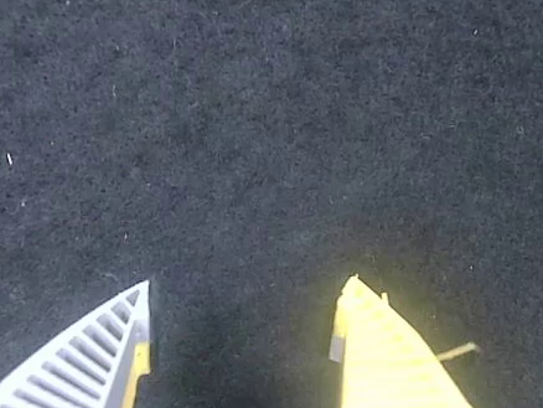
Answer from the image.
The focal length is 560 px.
Q1. which one closer to camera, the spot at x=346, y=325 or the spot at x=306, y=344?
A. the spot at x=346, y=325
B. the spot at x=306, y=344
A1. A.

Q2. How far is the spot at x=169, y=275 from me, looking through this camera?
A. 52 millimeters
B. 90 millimeters
C. 157 millimeters
D. 30 millimeters
A2. C.

Q3. How far into the scene is the spot at x=410, y=249, counting from the camera?
A. 178 millimeters
B. 349 millimeters
A3. A.

Q4. i need the depth for the spot at x=213, y=403
A. 79 millimeters
B. 218 millimeters
C. 111 millimeters
D. 155 millimeters
A4. D.

